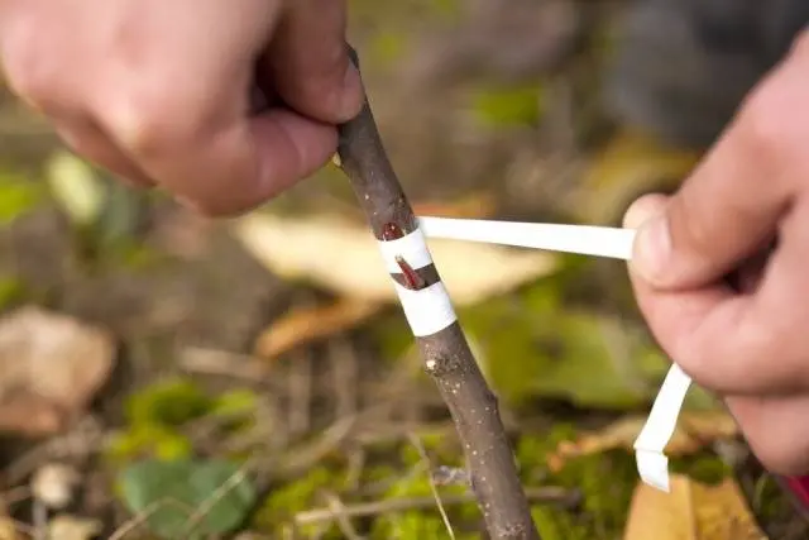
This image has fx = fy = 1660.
Question: Checking: how far is pixel (27, 420) from my camera right now?
Answer: 52.8 cm

Question: Which of the dry brown leaf near (364, 263) and the small twig near (426, 505) is the camera farther from?
Answer: The dry brown leaf

Question: Please tell me the depth of pixel (77, 406) as seen from the camera.
Answer: 54.1 cm

Question: Checking: how far is the dry brown leaf near (364, 263) from the small twig near (426, 505)?
Answer: 16.1 cm

Question: Does pixel (135, 291) appear deeper in the image than pixel (594, 396)? Write 1 for yes and 0 for no.
Answer: 1

Question: How long would a straight line from pixel (135, 291) to pixel (594, 396) be?
Answer: 19.0 cm

